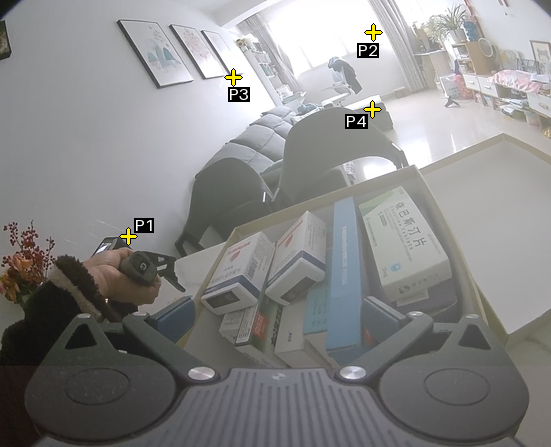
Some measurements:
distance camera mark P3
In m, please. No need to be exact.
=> I'd estimate 2.4 m.
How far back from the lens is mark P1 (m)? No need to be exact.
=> The camera is 1.0 m from mark P1.
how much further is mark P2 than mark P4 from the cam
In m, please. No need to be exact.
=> 0.7 m farther.
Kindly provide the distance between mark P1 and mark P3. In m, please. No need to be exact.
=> My estimate is 2.3 m.
